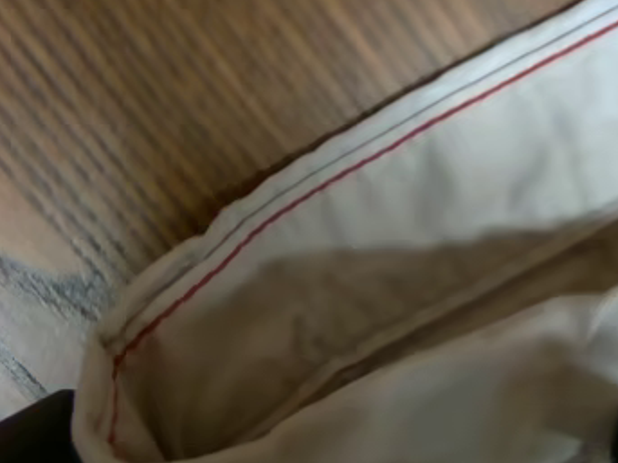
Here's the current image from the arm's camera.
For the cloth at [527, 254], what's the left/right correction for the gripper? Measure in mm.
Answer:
33 millimetres to the right
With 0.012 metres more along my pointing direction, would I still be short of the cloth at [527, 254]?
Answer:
yep
